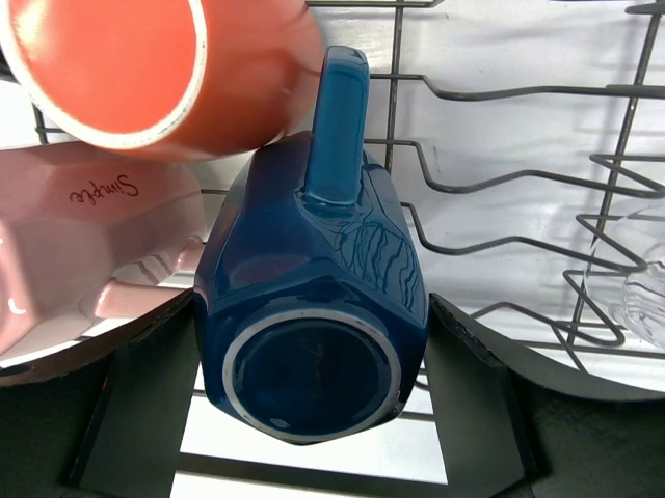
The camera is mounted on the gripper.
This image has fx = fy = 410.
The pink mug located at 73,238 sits 5.4in from the camera.
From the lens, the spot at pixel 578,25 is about 7.7in away.
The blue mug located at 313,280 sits 3.8in from the camera.
